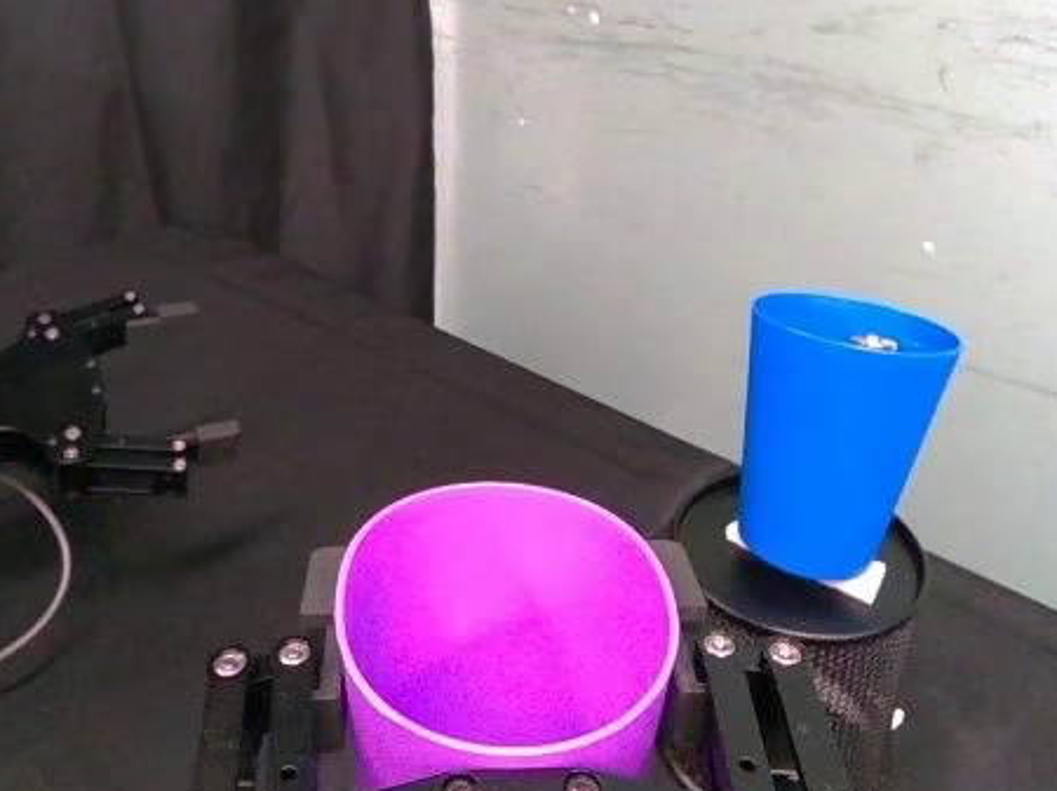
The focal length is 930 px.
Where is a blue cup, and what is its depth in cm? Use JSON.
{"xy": [849, 374], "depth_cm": 27.0}
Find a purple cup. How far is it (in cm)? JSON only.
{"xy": [506, 613], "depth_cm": 16.7}
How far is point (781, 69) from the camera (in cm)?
74.1
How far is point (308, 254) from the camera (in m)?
1.011
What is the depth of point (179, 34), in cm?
84.5
